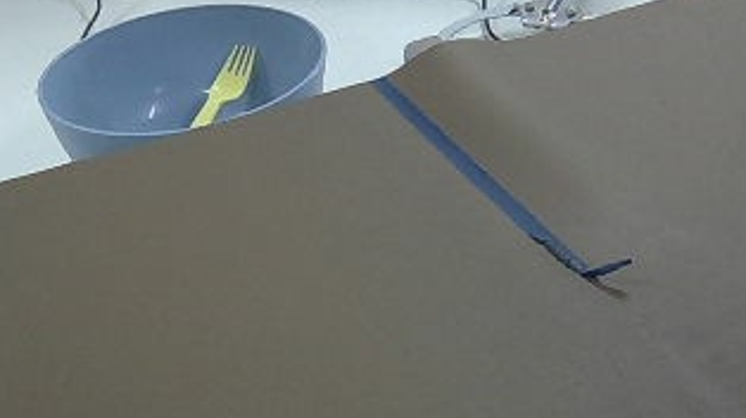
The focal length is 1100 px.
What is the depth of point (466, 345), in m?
0.464
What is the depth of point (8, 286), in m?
0.547
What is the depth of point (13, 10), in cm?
111.5
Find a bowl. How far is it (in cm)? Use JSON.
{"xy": [129, 86], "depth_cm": 79.7}
